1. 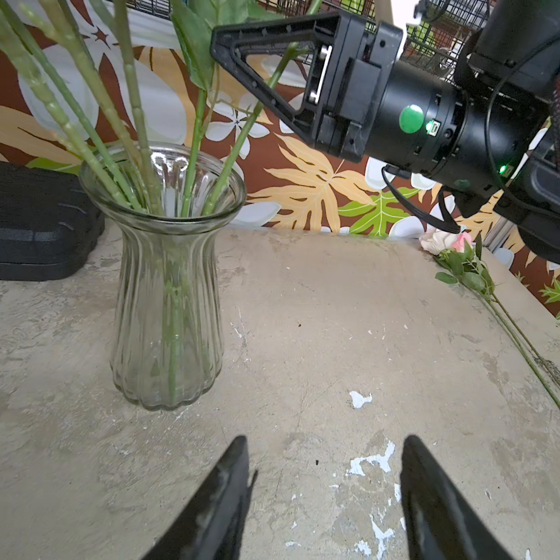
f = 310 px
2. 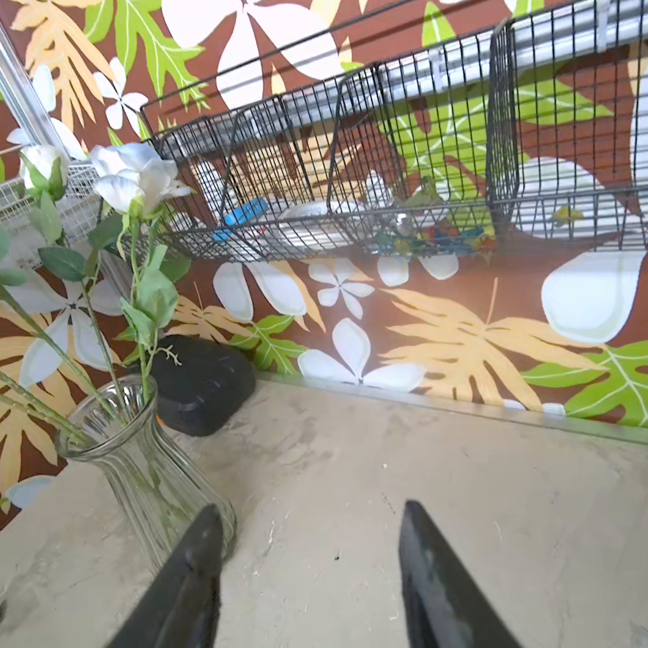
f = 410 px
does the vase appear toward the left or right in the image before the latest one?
Left
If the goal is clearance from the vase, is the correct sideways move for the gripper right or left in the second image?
Right
